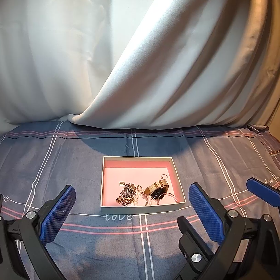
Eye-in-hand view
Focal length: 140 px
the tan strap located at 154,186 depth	332mm
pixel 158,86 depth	345mm
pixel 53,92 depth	402mm
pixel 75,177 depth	368mm
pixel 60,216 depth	80mm
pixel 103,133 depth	526mm
